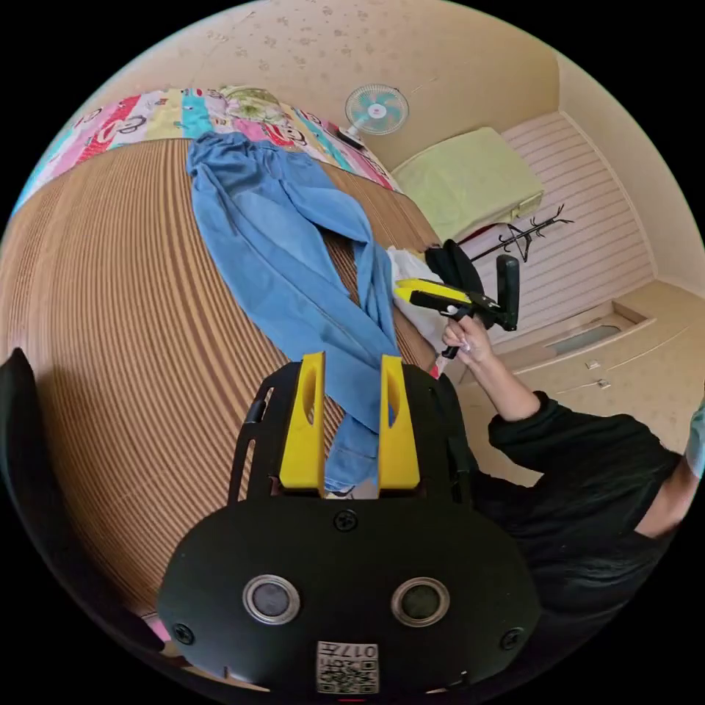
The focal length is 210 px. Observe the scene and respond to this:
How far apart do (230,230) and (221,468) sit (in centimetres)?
33.2

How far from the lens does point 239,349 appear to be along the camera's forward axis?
0.795ft

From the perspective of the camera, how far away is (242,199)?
277 mm

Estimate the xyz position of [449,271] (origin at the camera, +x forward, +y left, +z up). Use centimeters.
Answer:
(64.4, -32.1, 30.8)

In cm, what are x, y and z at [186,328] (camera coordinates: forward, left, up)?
(20.2, 21.1, 3.8)

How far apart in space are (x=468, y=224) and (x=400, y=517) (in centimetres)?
212.3

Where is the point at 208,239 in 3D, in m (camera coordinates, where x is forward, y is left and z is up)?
(0.228, 0.220, 0.177)

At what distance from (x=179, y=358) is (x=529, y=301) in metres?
2.782

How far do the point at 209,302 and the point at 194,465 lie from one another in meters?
0.203

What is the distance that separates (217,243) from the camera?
0.777 ft

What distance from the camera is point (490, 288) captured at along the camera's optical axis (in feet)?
6.678

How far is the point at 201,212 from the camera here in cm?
21.8

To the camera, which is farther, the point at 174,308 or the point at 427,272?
the point at 427,272

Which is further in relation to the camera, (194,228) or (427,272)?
(427,272)

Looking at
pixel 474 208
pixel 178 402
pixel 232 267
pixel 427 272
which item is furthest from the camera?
pixel 474 208

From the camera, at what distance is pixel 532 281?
1.687m

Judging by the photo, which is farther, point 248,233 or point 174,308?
point 248,233

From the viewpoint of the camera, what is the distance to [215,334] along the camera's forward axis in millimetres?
225

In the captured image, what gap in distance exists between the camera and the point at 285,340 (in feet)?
0.897

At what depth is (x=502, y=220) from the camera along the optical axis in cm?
143.5

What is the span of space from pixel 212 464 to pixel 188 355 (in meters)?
0.130

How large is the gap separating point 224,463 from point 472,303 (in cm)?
41.0

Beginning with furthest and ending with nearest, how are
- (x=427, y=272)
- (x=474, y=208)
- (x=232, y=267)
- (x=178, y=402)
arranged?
1. (x=474, y=208)
2. (x=427, y=272)
3. (x=232, y=267)
4. (x=178, y=402)
